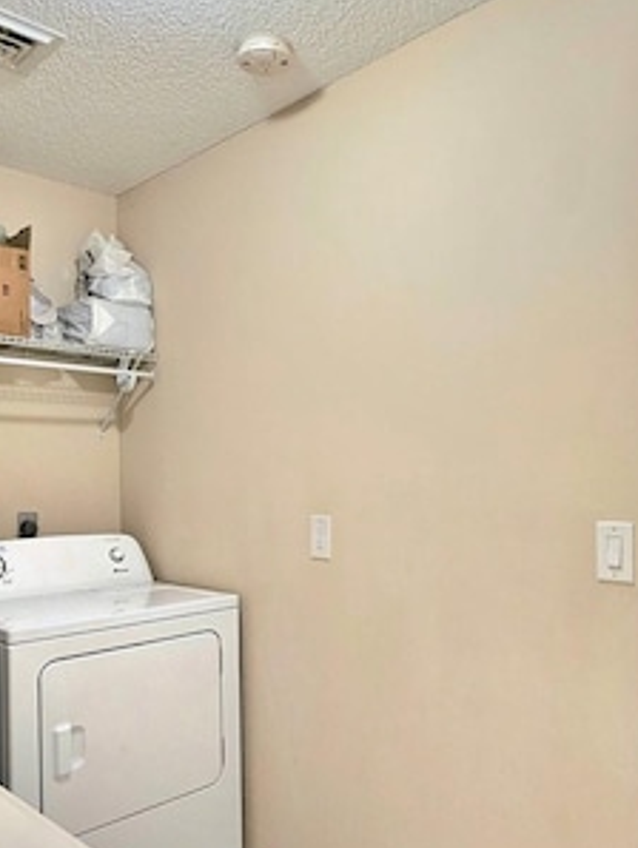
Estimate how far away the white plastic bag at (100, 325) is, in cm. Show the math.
Edges: (58, 318), (154, 331)
Actual span ~ 33.8 cm
Span in pixels = sqrt((154 - 58)**2 + (331 - 318)**2) = 97 px
Focal length ~ 750 px
Distance = focal length * actual span / span in pixels = 750 * 33.8 / 97 = 261.3 cm
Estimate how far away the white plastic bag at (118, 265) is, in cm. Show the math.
Edges: (76, 280), (151, 280)
Actual span ~ 26.6 cm
Span in pixels = 151 - 76 = 75 px
Distance = focal length * actual span / span in pixels = 750 * 26.6 / 75 = 266.0 cm
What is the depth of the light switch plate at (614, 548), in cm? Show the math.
Edges: (615, 520), (615, 583)
Actual span ~ 13.4 cm
Span in pixels = 583 - 520 = 63 px
Distance = focal length * actual span / span in pixels = 750 * 13.4 / 63 = 159.5 cm
